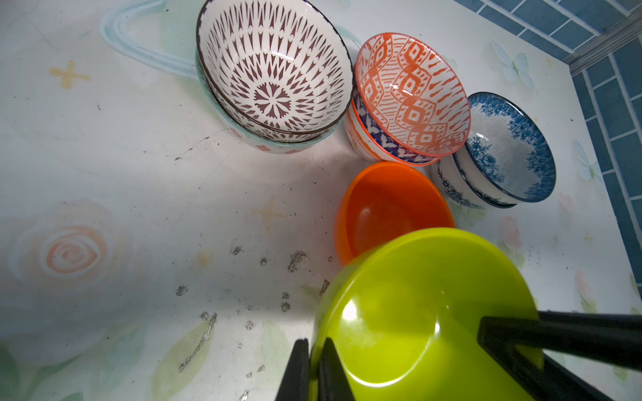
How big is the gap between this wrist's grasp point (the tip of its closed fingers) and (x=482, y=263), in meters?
0.086

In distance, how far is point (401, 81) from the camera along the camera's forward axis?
234mm

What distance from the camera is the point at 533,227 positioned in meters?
0.339

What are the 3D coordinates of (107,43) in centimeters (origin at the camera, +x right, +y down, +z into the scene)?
(-17.5, -13.7, 19.1)

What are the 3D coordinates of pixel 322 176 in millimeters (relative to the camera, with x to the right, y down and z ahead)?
(9, -37, 233)

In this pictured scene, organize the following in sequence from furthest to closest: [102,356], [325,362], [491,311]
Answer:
1. [102,356]
2. [491,311]
3. [325,362]

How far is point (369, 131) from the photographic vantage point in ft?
0.616

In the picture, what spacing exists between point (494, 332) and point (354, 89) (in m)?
0.175

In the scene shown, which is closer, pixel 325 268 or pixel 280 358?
pixel 280 358

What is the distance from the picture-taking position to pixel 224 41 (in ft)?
0.559

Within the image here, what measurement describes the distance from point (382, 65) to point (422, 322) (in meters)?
0.214

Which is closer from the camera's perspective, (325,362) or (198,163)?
(325,362)

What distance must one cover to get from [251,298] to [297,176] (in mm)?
112

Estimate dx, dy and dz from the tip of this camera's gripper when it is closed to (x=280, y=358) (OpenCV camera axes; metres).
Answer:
(-0.027, 0.058, 0.086)

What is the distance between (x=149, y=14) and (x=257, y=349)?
29.6 cm

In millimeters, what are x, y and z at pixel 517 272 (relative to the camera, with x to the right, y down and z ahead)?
(95, 25, 104)

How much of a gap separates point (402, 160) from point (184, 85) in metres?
0.206

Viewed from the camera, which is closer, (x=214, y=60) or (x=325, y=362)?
(x=325, y=362)

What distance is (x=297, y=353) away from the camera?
0.269 ft

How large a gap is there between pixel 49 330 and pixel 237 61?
218 millimetres

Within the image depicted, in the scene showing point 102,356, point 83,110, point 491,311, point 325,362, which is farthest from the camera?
point 83,110

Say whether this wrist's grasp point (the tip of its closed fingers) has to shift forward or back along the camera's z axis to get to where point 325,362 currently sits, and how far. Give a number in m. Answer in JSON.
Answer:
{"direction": "back", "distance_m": 0.019}

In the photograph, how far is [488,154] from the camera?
0.262 meters

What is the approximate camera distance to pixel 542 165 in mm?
246

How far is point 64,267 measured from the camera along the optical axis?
0.150 meters

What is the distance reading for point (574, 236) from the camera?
0.374 m

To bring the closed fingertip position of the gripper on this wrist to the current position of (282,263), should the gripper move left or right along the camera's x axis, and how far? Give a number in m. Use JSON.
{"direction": "left", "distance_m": 0.028}
